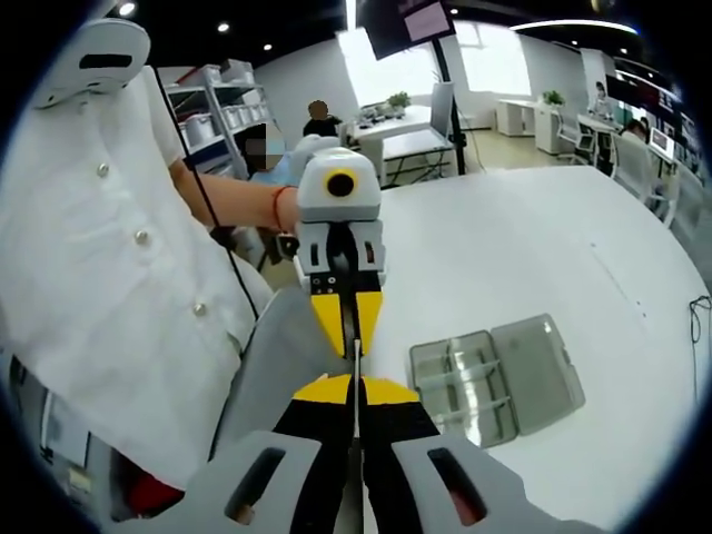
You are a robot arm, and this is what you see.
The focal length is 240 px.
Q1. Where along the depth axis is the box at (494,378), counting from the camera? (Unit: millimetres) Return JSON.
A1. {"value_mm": 256}

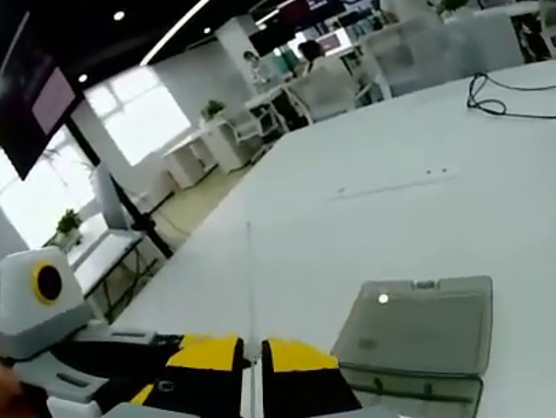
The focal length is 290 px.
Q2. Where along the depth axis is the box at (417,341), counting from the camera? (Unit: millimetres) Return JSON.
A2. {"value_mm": 247}

